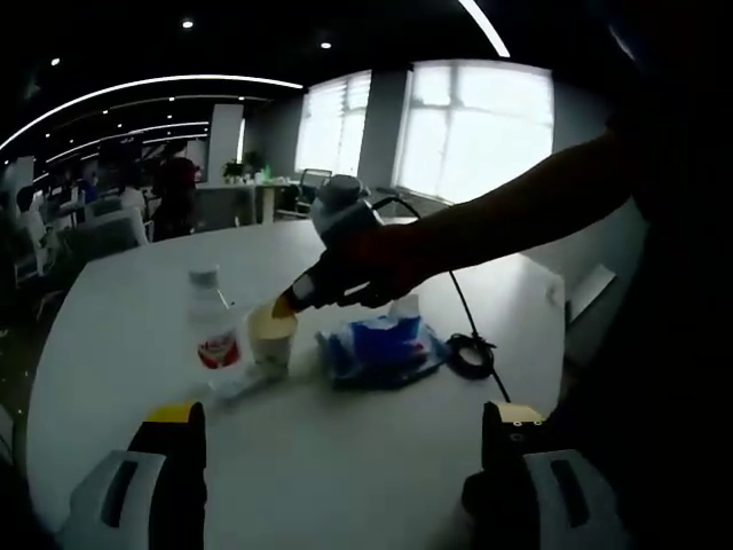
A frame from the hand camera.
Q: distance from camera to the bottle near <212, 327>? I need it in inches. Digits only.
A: 9.0
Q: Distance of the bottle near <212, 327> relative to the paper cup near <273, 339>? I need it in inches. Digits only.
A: 3.2
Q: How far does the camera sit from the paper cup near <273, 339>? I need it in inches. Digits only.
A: 11.3
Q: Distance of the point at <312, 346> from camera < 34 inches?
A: Yes.
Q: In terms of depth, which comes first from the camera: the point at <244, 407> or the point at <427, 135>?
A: point at <244, 407>
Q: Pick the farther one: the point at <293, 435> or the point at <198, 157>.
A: point at <198, 157>
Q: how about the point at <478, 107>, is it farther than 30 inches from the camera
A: Yes.
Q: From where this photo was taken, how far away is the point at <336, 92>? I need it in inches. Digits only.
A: 122.3
